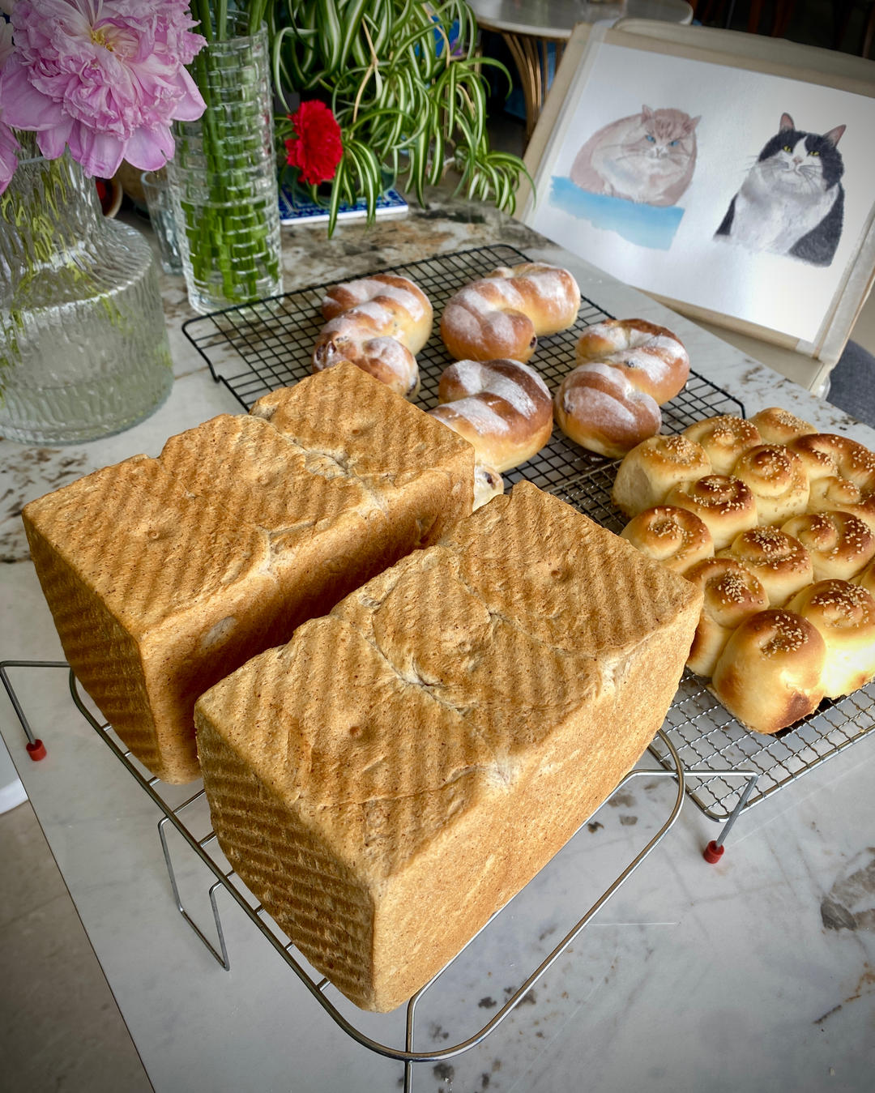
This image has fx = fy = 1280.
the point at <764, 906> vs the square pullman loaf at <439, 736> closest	the square pullman loaf at <439, 736>
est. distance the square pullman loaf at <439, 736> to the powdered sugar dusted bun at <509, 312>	40 cm
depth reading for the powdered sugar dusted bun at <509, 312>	83 cm
